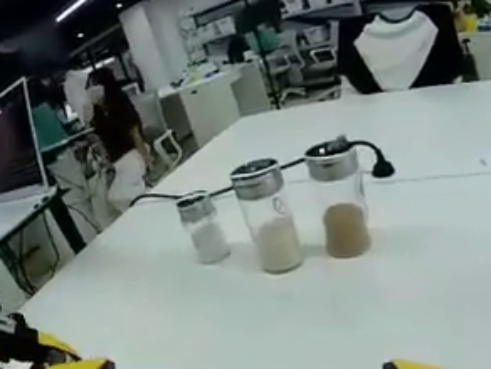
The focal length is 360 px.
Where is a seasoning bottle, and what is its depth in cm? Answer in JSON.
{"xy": [258, 181], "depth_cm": 35.6}
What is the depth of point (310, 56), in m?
4.227
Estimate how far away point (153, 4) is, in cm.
535.3
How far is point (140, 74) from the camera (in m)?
5.655
